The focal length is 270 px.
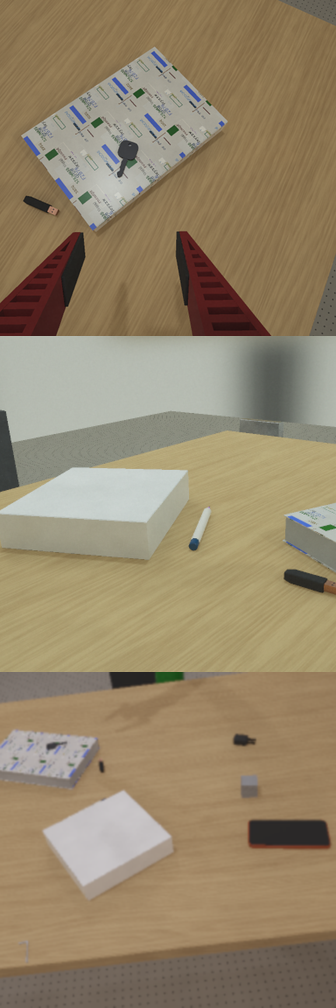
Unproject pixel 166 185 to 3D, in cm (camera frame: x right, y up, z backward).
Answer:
(-0.3, -2.4, -36.6)

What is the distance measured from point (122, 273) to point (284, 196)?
243 mm

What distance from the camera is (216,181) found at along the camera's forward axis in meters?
0.38

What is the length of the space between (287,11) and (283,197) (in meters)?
0.33

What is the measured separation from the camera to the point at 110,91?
14.35 inches

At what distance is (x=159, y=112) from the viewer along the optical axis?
0.36m

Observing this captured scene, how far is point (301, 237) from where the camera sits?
1.206 feet

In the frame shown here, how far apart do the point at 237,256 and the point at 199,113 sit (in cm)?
19.6

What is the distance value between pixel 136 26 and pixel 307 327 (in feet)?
1.61

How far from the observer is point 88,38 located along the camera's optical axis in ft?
1.38

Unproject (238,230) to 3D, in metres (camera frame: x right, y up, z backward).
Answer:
(0.093, -0.083, -0.360)

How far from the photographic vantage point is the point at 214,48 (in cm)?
44.0

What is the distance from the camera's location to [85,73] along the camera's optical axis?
0.40 metres

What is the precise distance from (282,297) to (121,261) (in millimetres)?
207

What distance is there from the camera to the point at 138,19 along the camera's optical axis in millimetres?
441

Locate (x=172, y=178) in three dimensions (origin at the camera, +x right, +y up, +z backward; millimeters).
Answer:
(5, -15, -370)

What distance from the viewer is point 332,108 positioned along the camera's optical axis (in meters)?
0.43
